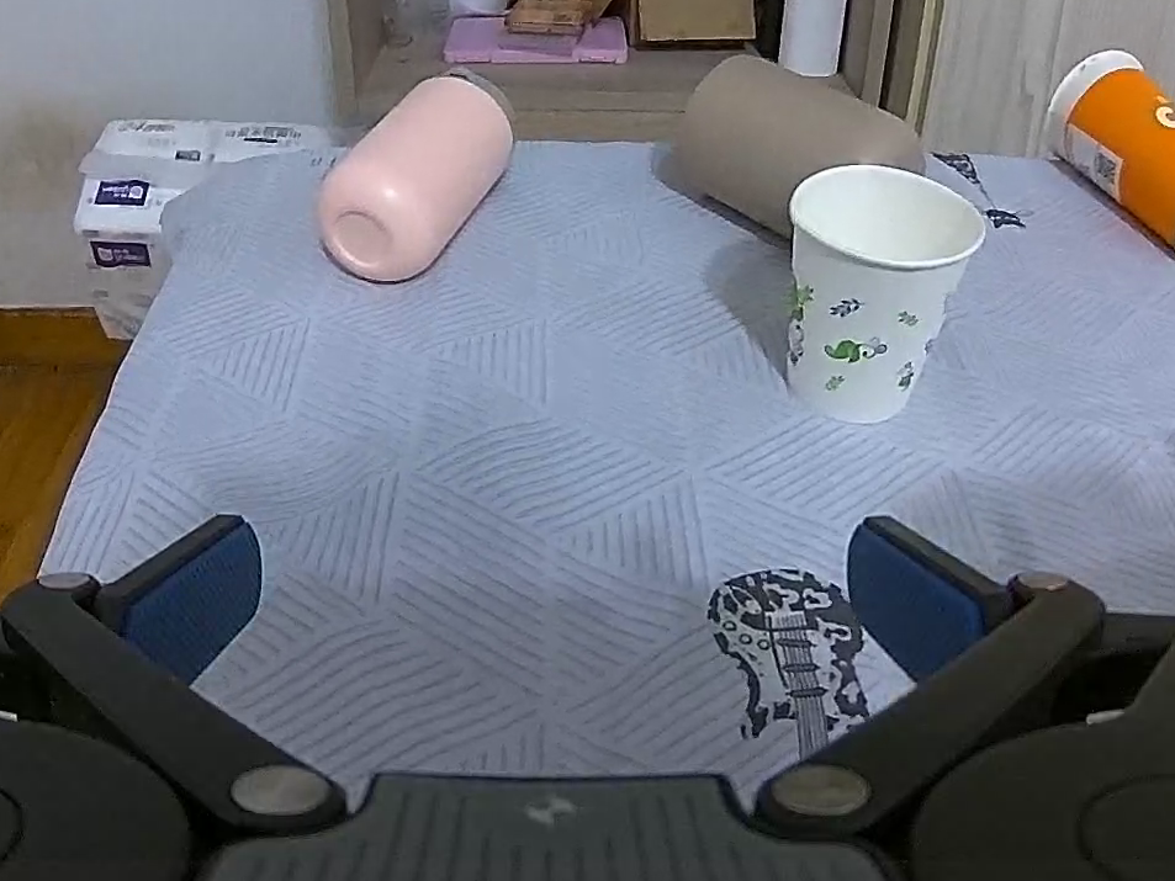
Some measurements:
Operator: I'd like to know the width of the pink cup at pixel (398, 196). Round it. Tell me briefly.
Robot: 6 centimetres or so.
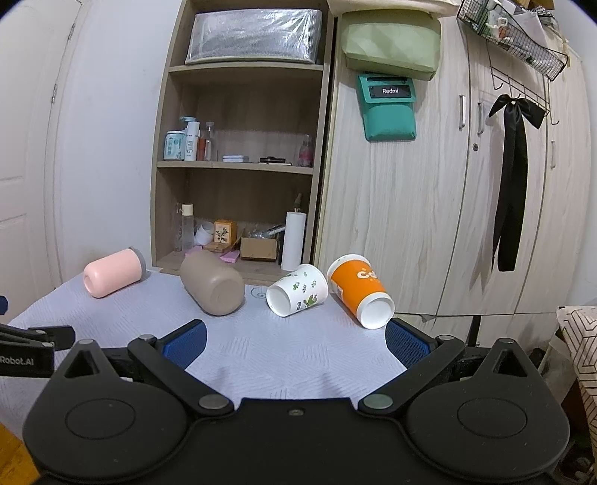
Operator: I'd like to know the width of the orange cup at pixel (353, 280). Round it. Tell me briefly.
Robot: 7 centimetres or so.
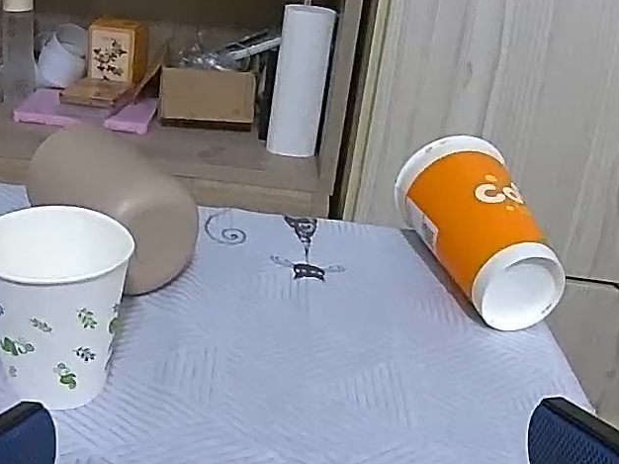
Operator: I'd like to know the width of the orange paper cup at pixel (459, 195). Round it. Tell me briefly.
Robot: 7 centimetres or so.
